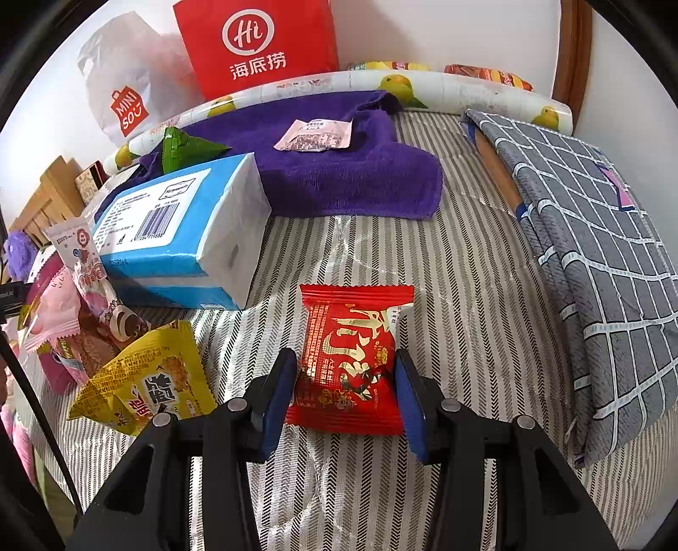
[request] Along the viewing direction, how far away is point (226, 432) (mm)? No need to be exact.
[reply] 61mm
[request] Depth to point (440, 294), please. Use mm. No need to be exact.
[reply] 144mm
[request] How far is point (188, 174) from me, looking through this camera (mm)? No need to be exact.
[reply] 141mm
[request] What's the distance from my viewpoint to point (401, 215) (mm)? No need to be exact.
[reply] 176mm
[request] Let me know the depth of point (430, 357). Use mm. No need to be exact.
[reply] 125mm
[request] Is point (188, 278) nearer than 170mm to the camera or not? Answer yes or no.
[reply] yes
